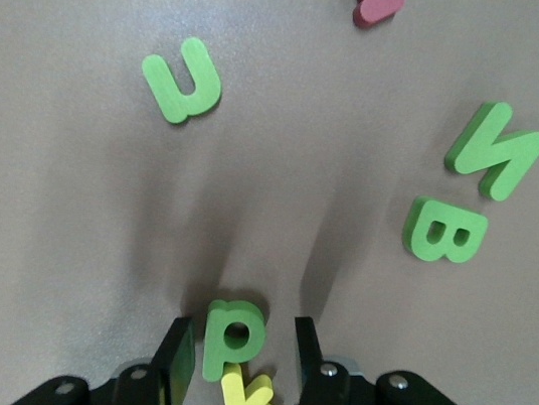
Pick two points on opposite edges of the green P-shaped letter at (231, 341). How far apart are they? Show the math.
True size ≈ 2.4 cm
Edge pixels: (204, 341), (263, 341)
Size in pixels = 263 − 204 = 59 px
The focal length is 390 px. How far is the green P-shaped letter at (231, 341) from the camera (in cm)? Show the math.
Distance = focal length × true size / size in pixels = 390 × 2.4 / 59 = 15.9 cm
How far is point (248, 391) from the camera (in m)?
0.165
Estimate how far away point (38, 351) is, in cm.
15.5
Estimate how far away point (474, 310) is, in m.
0.176
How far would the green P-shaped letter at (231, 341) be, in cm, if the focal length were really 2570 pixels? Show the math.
Distance = focal length × true size / size in pixels = 2570 × 2.4 / 59 = 104.5 cm
